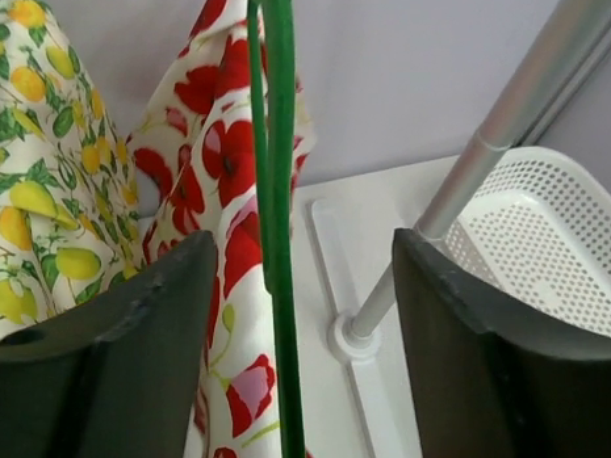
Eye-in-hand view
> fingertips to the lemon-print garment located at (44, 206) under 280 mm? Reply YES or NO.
YES
